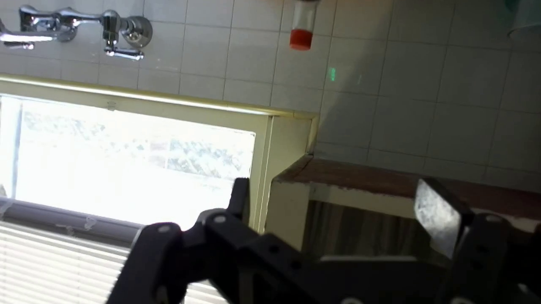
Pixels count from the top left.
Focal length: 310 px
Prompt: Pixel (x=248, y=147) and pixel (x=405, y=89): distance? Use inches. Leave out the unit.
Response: 14.2

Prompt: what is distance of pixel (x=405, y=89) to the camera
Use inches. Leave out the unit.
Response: 24.3

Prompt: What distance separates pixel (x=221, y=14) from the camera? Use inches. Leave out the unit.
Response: 27.4

